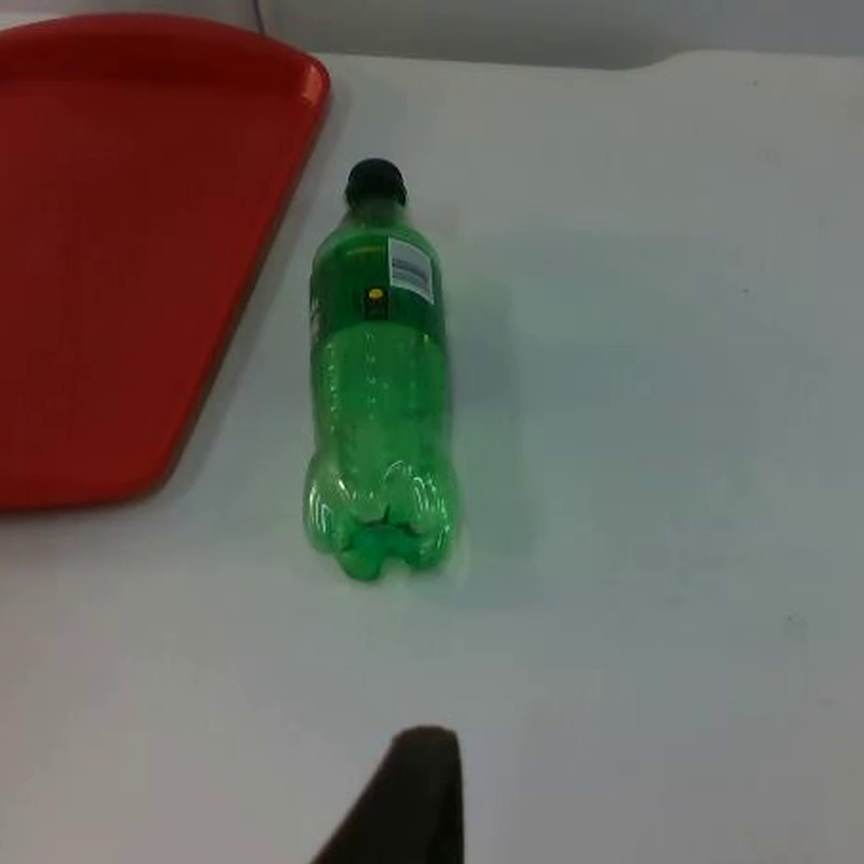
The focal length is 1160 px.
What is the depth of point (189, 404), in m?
0.538
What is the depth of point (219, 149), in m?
0.676
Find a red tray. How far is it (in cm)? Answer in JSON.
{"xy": [105, 162], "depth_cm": 67.2}
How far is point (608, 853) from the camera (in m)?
0.397
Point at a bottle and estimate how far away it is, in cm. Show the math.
Position in the image: (381, 495)
Edge pixels: (311, 370), (448, 370)
Apparent size = 448 − 311 = 137 px
Physical size ≈ 5.8 cm
Distance from the camera = focal length × physical size / apparent size = 1160 × 5.8 / 137 = 49.1 cm
